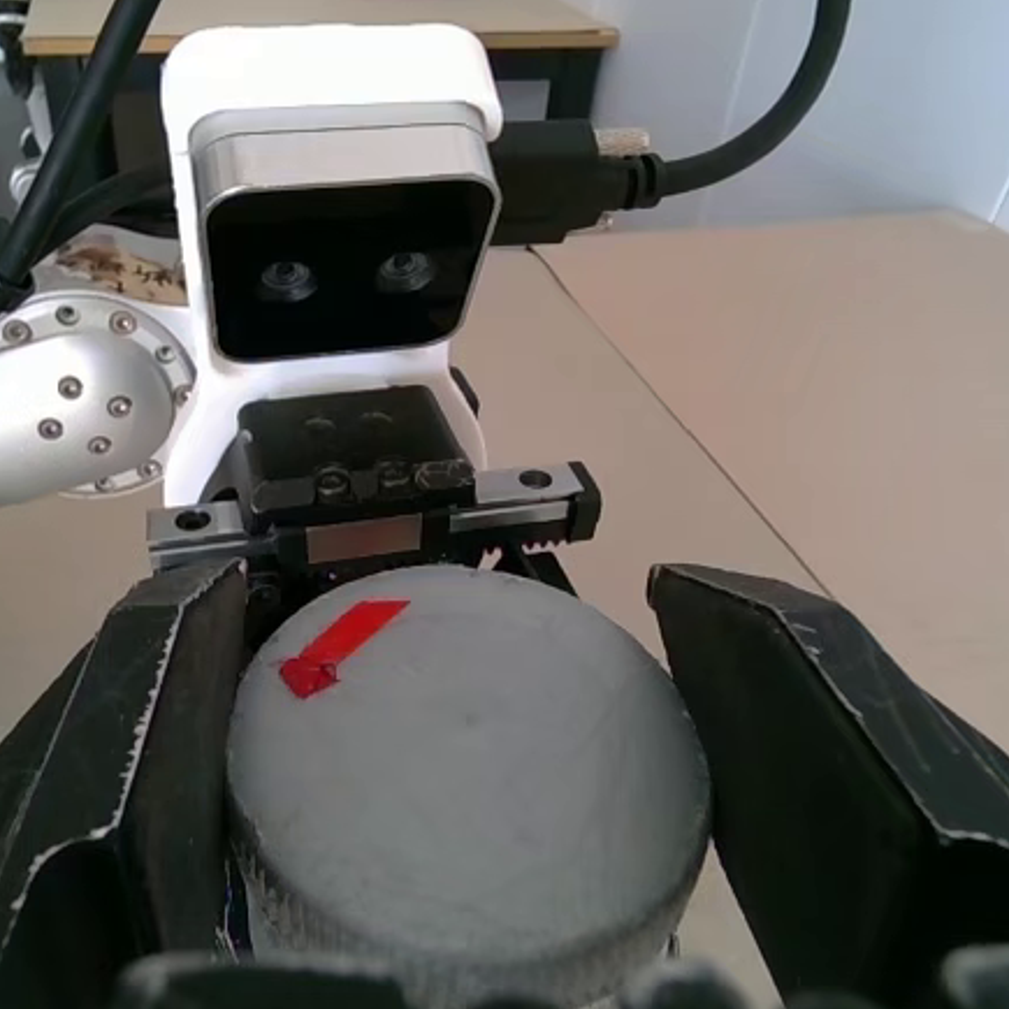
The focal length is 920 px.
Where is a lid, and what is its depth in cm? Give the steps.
Pixel: (462, 759)
Edge pixels: (231, 813), (708, 784)
Apparent size = sqrt((708 - 231)^2 + (813 - 784)^2) = 478 px
Real size: about 4.4 cm
Depth = focal length * real size / apparent size = 920 * 4.4 / 478 = 8.5 cm
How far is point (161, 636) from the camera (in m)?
0.076
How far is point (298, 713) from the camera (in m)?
0.092
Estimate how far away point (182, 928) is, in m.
0.068
